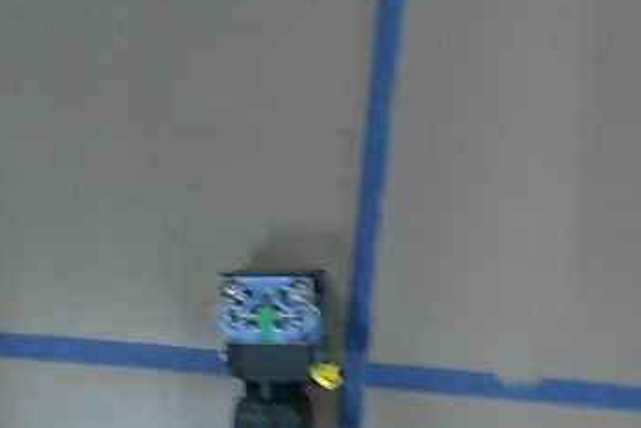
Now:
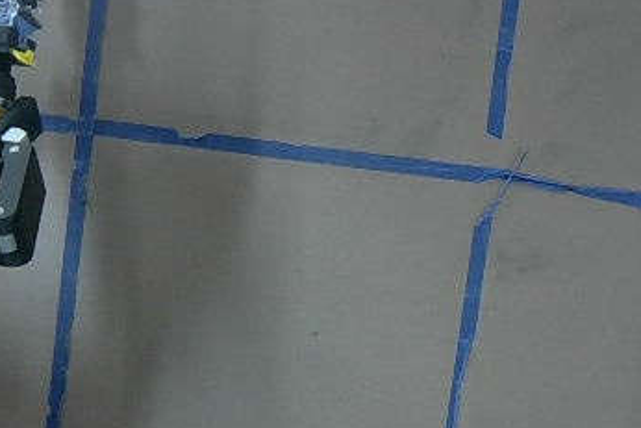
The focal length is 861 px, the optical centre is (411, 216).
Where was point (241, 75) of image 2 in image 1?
[598, 286]
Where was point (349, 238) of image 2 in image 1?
out of view
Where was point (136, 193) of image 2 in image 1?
out of view
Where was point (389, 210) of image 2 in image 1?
out of view
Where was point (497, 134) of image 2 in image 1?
out of view
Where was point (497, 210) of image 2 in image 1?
out of view
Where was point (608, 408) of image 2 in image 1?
out of view
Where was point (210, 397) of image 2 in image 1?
out of view
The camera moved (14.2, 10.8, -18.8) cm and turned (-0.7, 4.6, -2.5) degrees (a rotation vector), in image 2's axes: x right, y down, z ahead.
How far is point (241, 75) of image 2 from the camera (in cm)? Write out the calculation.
Same point in image 1: (598, 286)
Lens distortion: small
With the camera's turn undone = (598, 286) rotated by (0.7, -4.6, 2.5) degrees = (524, 281)
Shift in x = 524 - 241 = 283 px
Pixels from centre = 524 - 411 = 113 px
Depth = (focal length * move right - pixels from centre * move ahead) / shift = (861 * 14.2 - 113 * (-18.8)) / 283 = (12226.2 - (-2124.4)) / 283 = 14350.6 / 283 = 50.7 cm
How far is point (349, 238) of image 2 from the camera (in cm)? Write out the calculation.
Same point in image 1: out of view, so can't triangulate
Depth by eye ~ 51.8 cm
